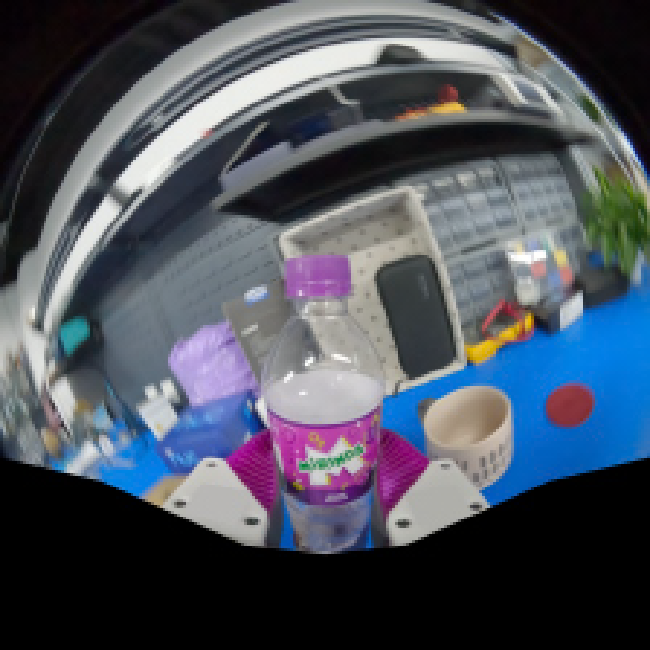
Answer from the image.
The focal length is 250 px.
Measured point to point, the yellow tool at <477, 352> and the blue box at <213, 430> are 47.5 cm apart.
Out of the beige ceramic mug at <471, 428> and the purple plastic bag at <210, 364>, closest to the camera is the beige ceramic mug.
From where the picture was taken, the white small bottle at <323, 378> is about 9.3 cm away.
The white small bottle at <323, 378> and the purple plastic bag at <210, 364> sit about 49.4 cm from each other.
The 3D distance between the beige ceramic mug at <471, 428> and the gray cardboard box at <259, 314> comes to 41.3 cm.
